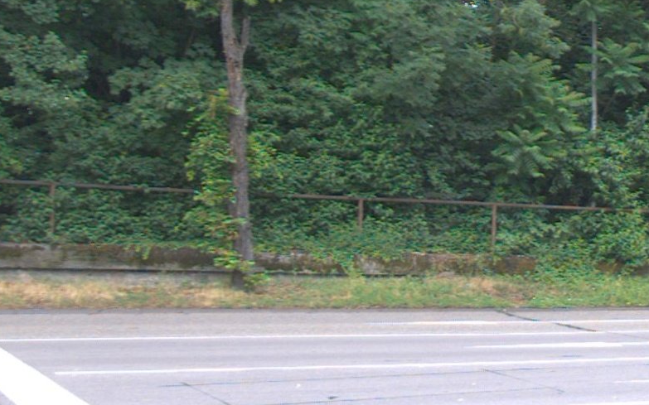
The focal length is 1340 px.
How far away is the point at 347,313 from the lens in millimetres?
20075

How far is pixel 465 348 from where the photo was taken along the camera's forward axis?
15.4 meters

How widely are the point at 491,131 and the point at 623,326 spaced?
219 inches

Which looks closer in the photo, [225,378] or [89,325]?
[225,378]

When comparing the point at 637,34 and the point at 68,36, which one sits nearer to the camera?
the point at 68,36

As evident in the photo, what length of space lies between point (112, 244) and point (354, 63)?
23.0 ft

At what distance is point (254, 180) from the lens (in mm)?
21898

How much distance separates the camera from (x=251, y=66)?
25.1 metres

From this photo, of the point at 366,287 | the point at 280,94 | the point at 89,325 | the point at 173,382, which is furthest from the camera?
the point at 280,94

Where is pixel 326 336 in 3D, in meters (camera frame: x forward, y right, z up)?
(16.59, 0.02, -1.57)

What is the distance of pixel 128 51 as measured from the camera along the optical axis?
86.3 feet

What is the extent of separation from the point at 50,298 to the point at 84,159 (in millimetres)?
2802

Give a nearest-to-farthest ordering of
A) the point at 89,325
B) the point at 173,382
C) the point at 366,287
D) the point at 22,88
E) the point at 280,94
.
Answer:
the point at 173,382 < the point at 89,325 < the point at 366,287 < the point at 280,94 < the point at 22,88

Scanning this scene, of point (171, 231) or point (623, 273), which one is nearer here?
point (171, 231)

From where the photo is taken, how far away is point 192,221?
20487 mm

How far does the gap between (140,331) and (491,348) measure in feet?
14.6

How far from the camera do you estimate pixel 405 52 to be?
74.2ft

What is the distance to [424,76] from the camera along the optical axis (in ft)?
72.4

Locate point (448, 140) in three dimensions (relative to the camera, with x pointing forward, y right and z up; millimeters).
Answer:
(23490, 2185, 1049)

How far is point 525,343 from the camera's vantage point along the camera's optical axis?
15932 millimetres

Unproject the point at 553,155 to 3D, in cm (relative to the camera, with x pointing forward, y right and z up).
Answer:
(2376, 409, 80)

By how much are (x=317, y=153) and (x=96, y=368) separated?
9913mm

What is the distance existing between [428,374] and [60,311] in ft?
24.8
